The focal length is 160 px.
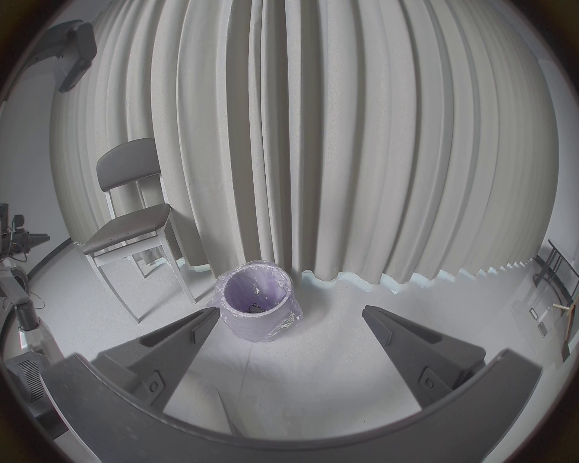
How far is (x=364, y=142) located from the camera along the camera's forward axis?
490mm

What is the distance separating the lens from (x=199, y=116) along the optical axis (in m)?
0.470

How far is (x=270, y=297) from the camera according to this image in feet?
1.890

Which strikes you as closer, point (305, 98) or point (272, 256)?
point (305, 98)

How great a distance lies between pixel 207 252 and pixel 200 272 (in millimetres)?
226

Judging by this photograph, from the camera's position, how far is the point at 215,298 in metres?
0.458

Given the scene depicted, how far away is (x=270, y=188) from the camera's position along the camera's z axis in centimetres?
53.0

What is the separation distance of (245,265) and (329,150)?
51.6cm

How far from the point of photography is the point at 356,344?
0.491m

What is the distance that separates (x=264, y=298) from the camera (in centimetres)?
58.0

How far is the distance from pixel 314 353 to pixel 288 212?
1.814 feet

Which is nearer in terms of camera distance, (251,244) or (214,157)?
(214,157)

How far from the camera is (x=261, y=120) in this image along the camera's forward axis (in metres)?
0.425

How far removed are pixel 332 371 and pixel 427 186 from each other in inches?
29.55

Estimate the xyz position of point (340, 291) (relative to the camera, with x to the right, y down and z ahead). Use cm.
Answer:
(26.0, 29.8, 74.3)

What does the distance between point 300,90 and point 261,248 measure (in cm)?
59.6

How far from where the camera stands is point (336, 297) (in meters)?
0.712

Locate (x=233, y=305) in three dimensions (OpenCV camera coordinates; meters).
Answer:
(-0.185, 0.241, 0.475)

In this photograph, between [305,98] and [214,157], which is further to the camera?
[214,157]

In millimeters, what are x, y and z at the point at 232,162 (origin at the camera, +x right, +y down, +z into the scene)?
(-202, -249, 511)

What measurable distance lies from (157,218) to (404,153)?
0.920m
